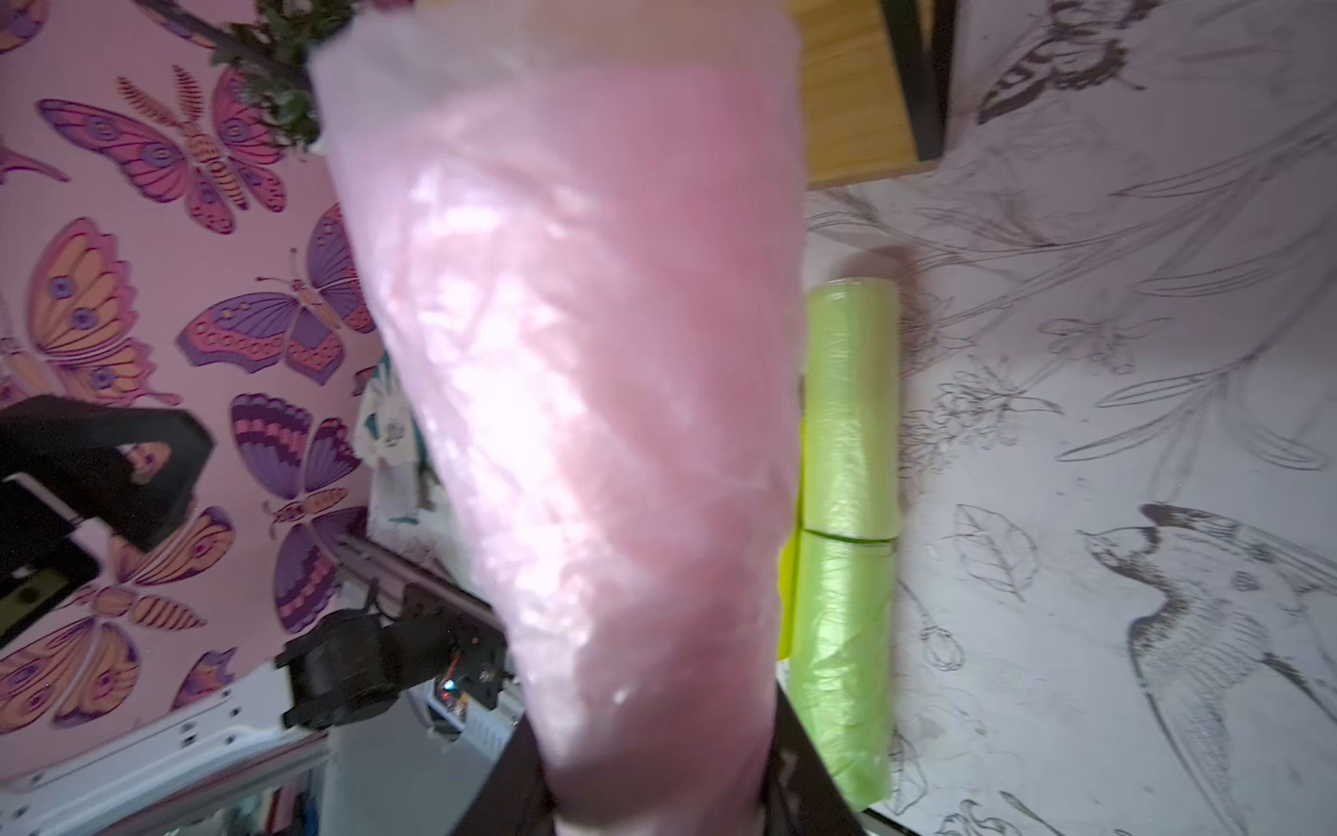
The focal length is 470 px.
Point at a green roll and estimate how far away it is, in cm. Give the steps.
Location: (851, 381)
Edges: (851, 279), (851, 538)
Size in pixels = 538 - 279 = 259 px
True size: about 13.4 cm
Distance from the camera = focal length * true size / size in pixels = 470 * 13.4 / 259 = 24.3 cm
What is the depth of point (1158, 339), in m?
0.219
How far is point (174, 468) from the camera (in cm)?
17.7
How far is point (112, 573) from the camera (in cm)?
53.7
